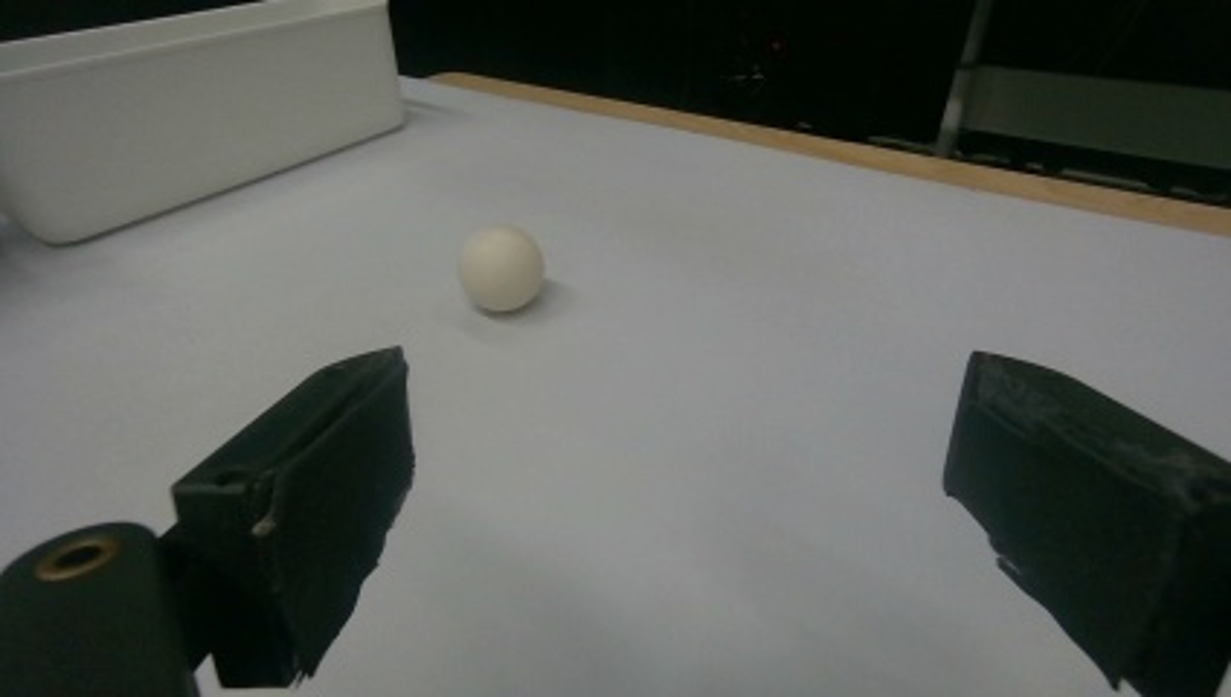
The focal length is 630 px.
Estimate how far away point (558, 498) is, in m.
0.220
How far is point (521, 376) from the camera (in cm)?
27.3
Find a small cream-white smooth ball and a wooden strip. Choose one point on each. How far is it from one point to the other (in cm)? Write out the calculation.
Small cream-white smooth ball: pixel (500, 268), depth ≈ 28.1 cm
Wooden strip: pixel (1125, 204), depth ≈ 38.4 cm
Offset in the image plane ≈ 36.7 cm
Depth offset = 38.4 − 28.1 = 10.3 cm
Distance = √(offset in the image plane² + depth offset²) = √(36.7² + 10.3²) = 38.1 cm
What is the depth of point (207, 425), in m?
0.254
